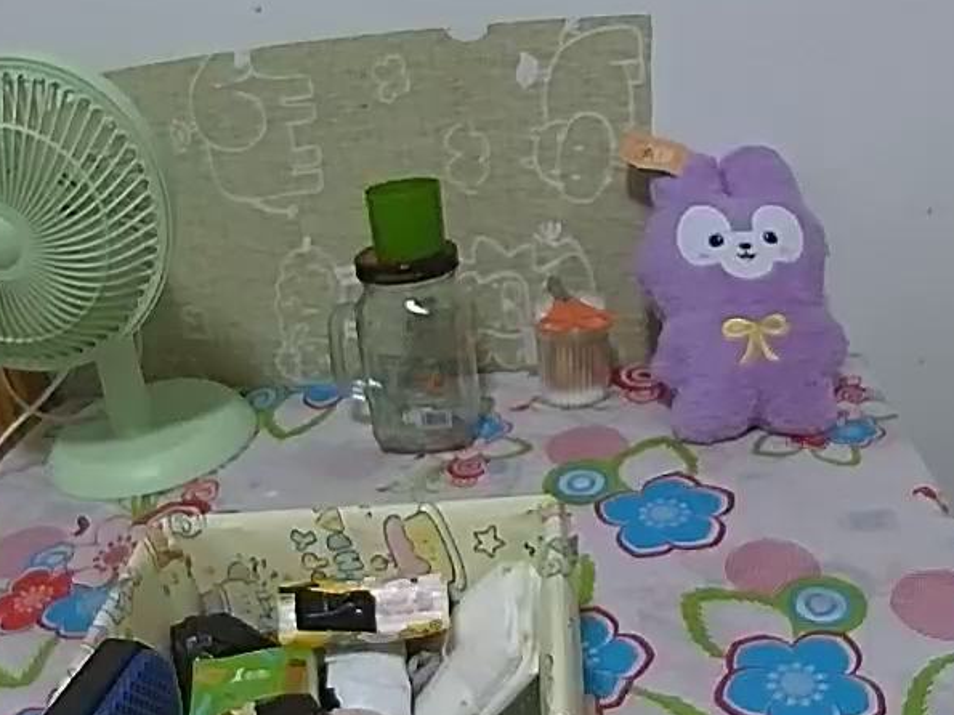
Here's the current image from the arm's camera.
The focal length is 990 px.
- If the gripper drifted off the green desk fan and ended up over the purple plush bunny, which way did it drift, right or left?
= right
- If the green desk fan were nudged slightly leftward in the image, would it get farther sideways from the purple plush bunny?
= yes
